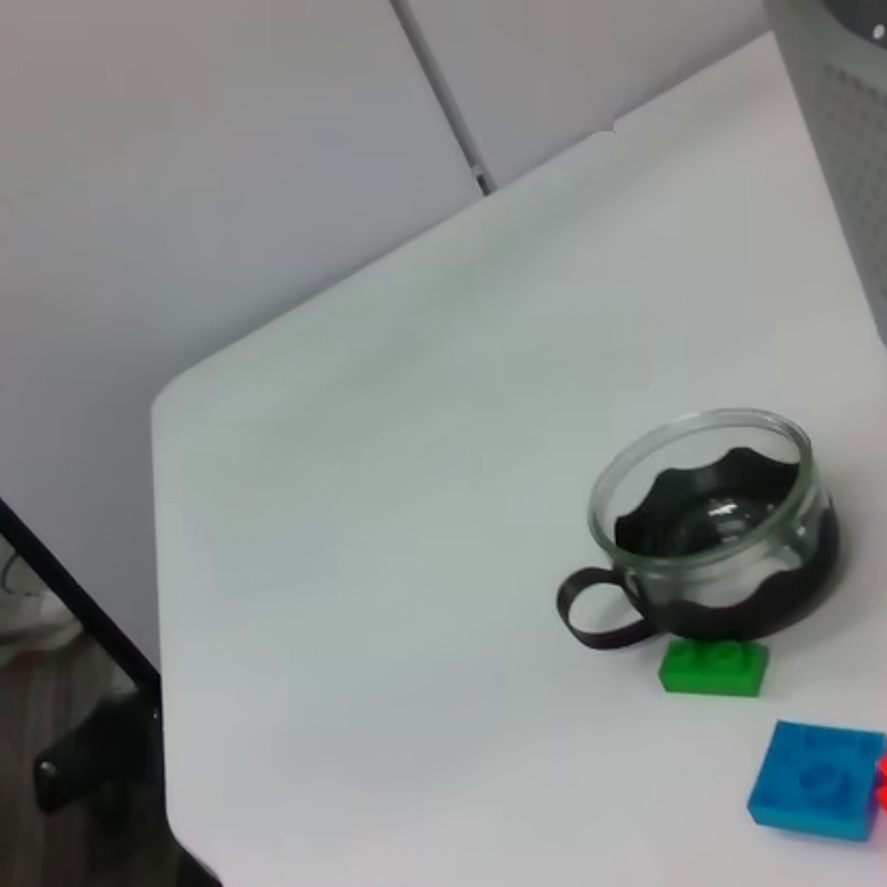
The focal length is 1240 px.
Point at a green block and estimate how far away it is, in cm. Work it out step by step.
Location: (695, 668)
Edge pixels: (662, 665), (764, 669)
Apparent size = √((764 - 662)² + (669 - 665)²) = 102 px
Actual size ≈ 3.2 cm
Distance from the camera = focal length × actual size / apparent size = 1240 × 3.2 / 102 = 38.9 cm
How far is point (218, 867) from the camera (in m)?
0.46
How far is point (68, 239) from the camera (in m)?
0.75
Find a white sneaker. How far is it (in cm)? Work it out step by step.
Location: (11, 627)
Edge pixels: (0, 593), (21, 656)
Apparent size = √((21 - 0)² + (656 - 593)²) = 66 px
Actual size ≈ 11.1 cm
Distance from the camera = focal length × actual size / apparent size = 1240 × 11.1 / 66 = 208.5 cm
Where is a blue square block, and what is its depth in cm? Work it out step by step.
Location: (814, 789)
Edge pixels: (808, 832), (826, 728)
Apparent size = √((826 - 808)² + (832 - 728)²) = 106 px
Actual size ≈ 3.2 cm
Distance from the camera = focal length × actual size / apparent size = 1240 × 3.2 / 106 = 37.4 cm
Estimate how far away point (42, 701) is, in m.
1.98
